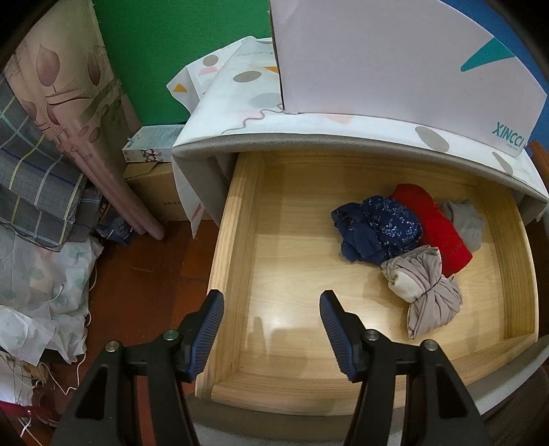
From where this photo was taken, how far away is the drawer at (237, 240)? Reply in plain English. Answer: Looks like 183 millimeters.
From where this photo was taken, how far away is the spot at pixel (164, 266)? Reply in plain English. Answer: Looks like 608 millimeters.
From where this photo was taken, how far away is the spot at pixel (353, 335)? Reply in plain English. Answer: Looks like 74 millimeters.
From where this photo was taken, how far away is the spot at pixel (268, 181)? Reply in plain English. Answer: Looks like 284 millimeters.
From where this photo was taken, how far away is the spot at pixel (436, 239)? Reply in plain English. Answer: Looks like 174 millimeters.
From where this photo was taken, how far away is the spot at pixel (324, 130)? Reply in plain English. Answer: Looks like 125 millimeters.
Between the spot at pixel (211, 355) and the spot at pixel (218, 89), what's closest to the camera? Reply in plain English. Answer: The spot at pixel (211, 355) is nearer.
